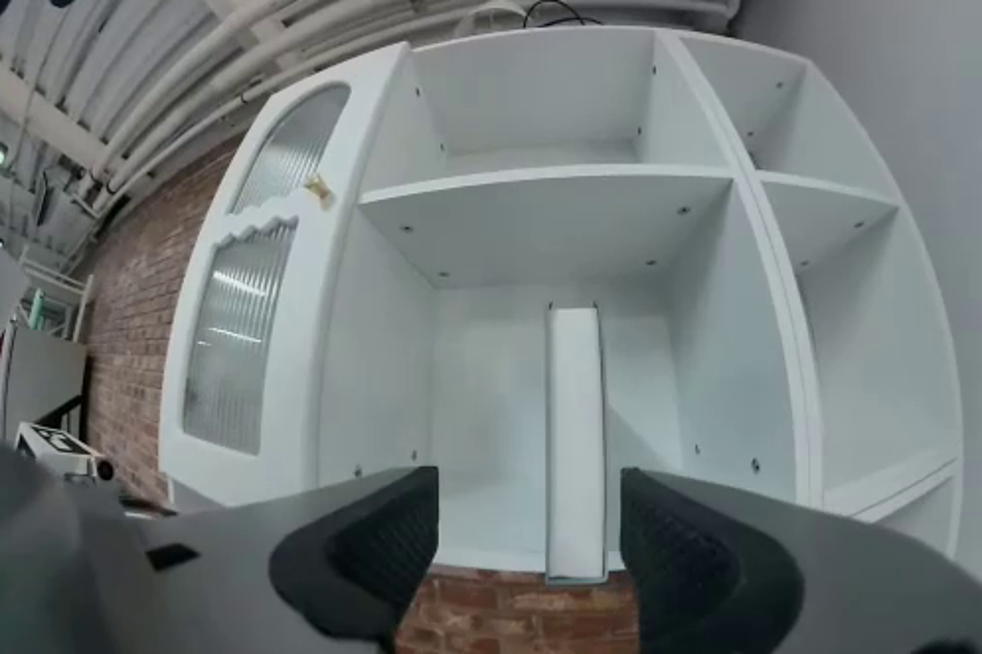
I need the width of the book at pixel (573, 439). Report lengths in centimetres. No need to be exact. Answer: I'd estimate 3 centimetres.
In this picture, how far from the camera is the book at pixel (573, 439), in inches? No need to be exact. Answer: 6 inches or so.
